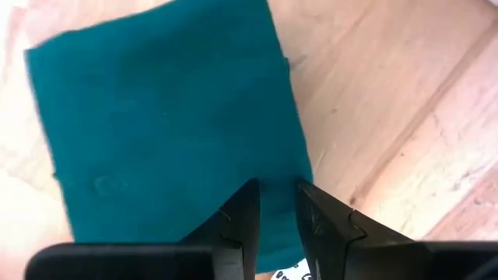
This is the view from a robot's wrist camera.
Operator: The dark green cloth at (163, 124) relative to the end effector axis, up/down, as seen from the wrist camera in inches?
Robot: 0.8 in up in the wrist view.
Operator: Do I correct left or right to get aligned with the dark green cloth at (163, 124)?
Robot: Left for the dark green cloth at (163, 124).
